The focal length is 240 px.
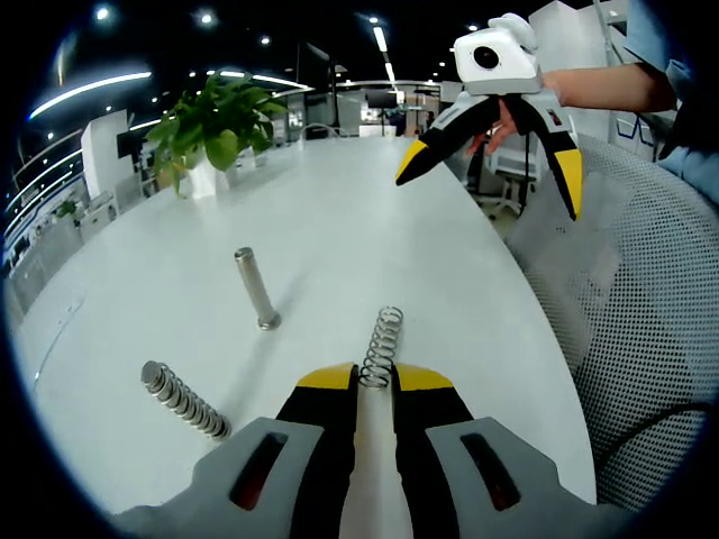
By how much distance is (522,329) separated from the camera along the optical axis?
5.37 inches

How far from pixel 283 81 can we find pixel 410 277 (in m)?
6.305

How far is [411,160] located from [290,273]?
148 millimetres

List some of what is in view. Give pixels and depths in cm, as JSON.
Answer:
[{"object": "bare pin", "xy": [255, 290], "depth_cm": 13.1}]

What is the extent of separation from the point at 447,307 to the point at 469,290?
0.028 m

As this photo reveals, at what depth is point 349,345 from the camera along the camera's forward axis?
138mm

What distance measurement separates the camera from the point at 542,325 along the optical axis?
13.7cm

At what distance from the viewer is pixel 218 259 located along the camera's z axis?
223 mm

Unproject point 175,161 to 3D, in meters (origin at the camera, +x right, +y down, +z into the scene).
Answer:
(-0.441, -0.230, 0.370)

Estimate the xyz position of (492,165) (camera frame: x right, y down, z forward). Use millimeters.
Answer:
(1133, -888, 1852)

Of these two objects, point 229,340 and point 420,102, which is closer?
point 229,340

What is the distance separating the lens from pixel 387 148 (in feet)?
2.819

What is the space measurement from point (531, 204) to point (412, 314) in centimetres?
18.9

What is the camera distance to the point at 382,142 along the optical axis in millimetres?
1086

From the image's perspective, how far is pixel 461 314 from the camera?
6.08 inches

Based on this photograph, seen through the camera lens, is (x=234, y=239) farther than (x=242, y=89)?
No

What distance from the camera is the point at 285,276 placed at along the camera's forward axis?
0.196 metres

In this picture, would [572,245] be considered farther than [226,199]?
No
